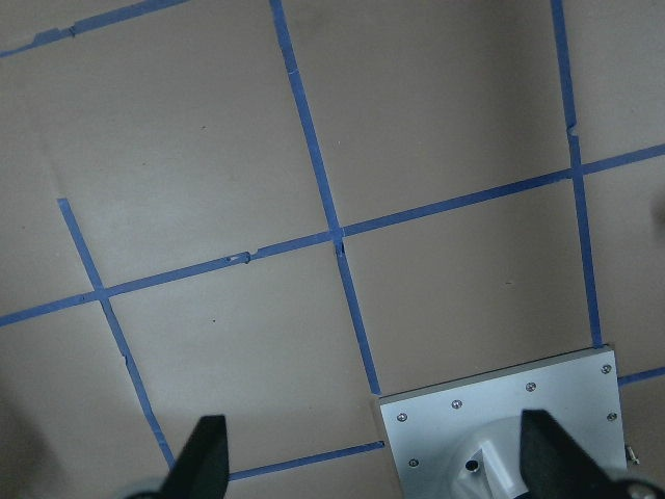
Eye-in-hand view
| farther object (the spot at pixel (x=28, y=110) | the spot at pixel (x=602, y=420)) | the spot at pixel (x=602, y=420) |
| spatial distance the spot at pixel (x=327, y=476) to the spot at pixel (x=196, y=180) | 36.2 cm |
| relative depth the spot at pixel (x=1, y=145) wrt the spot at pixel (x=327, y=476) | -10.5 cm |
